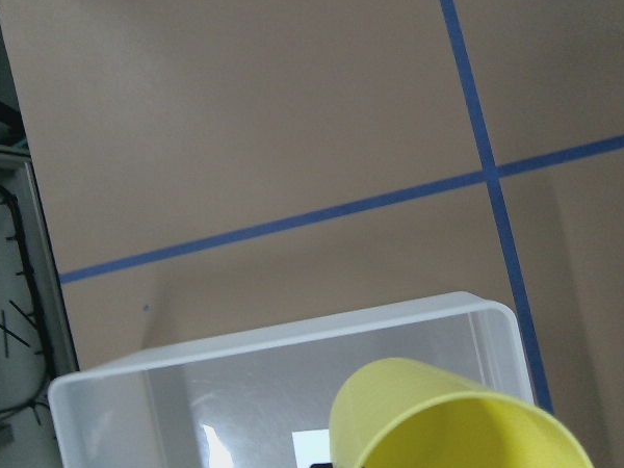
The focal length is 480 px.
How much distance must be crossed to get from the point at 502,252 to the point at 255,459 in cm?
27.6

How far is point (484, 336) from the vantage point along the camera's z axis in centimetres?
39.0

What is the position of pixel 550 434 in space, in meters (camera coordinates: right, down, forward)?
(0.088, 0.074, 0.180)

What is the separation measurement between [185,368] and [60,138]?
0.803 ft

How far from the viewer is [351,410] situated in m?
0.189

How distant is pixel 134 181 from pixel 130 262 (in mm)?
75

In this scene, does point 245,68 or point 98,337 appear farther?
point 98,337

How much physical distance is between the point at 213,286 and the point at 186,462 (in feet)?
0.539

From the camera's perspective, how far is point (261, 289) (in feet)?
1.383

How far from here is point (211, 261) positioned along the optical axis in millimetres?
429

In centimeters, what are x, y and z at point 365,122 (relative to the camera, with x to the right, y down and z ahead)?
(4.4, -9.2, 40.0)

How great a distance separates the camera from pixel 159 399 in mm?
443

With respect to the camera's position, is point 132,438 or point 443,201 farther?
point 132,438

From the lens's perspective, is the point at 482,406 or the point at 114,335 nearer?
the point at 482,406

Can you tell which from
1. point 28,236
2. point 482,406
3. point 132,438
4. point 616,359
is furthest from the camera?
point 28,236

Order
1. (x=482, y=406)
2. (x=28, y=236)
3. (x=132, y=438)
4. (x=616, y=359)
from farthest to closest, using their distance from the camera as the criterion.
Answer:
(x=28, y=236) > (x=132, y=438) > (x=616, y=359) > (x=482, y=406)

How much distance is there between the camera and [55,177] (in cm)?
45.4

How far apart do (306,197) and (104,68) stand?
0.223 metres

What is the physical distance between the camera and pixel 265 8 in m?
0.411

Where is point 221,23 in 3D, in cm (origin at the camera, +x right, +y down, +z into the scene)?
(-7.9, -18.3, 41.9)

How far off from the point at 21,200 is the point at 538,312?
133.6cm

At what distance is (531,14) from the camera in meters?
0.374

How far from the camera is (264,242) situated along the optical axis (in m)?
0.419
